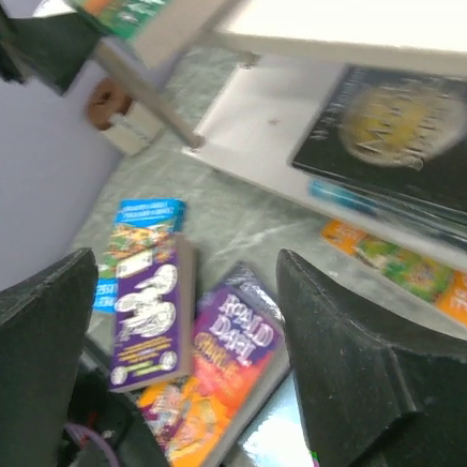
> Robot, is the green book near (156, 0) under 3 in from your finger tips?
No.
